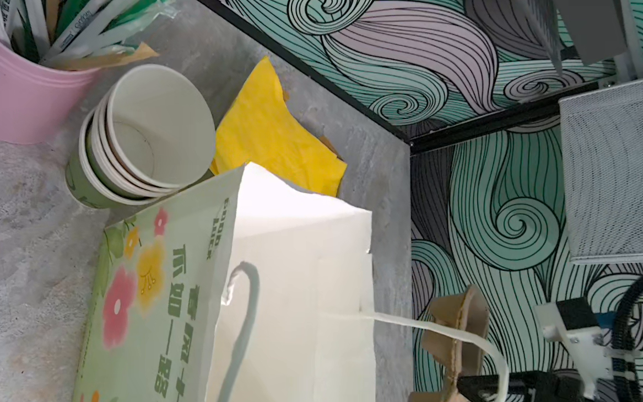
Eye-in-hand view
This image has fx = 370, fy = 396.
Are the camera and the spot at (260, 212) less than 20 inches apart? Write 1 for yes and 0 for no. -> 1
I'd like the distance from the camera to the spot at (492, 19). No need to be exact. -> 26 inches
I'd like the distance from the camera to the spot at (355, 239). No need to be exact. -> 11 inches
